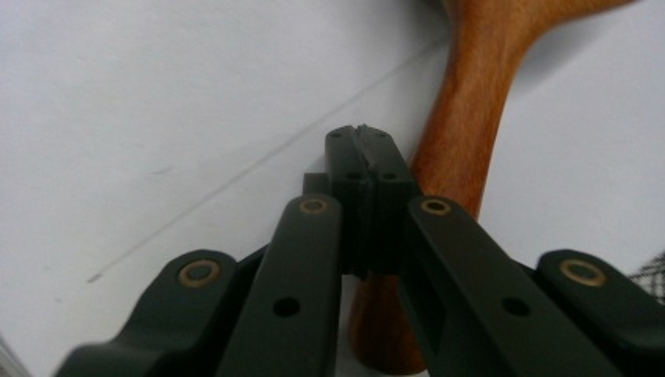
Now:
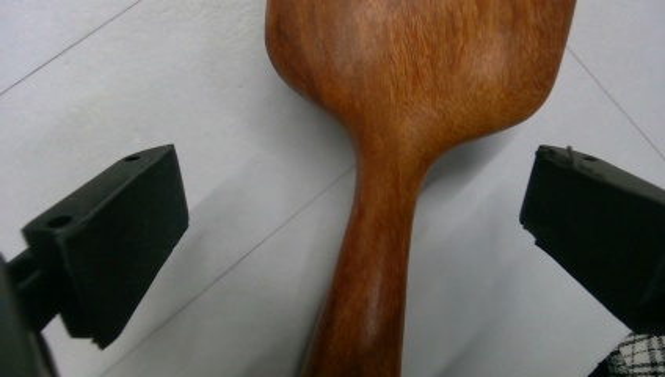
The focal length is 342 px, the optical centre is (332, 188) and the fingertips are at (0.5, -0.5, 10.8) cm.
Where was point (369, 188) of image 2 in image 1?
[468, 59]
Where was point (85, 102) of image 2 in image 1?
out of view
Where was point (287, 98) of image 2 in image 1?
out of view
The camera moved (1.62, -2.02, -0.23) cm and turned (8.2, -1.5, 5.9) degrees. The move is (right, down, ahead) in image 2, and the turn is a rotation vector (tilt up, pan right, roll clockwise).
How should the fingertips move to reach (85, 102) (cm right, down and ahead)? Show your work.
Same point in image 1: out of view, so can't triangulate
Depth by eye ≈ 11.4 cm
Right of the camera ≈ -8.4 cm
Down from the camera ≈ -2.9 cm
Offset = (right, down, depth) − fingertips = (-8.4, -2.9, 11.4) − (0.5, -0.5, 10.8) = (-8.9, -2.4, 0.6) cm
Is that point where the fingertips would close? no
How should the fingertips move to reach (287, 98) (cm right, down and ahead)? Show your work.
Same point in image 1: out of view, so can't triangulate
Depth by eye ≈ 11.9 cm
Right of the camera = (x − centre x) × depth / focal length = (287 − 332) × 11.9 / 342 = -1.6 cm
Down from the camera = (y − centre y) × depth / focal length = (98 − 188) × 11.9 / 342 = -3.1 cm
Offset = (right, down, depth) − fingertips = (-1.6, -3.1, 11.9) − (0.5, -0.5, 10.8) = (-2.1, -2.6, 1.1) cm
Is that point where the fingertips would close? no
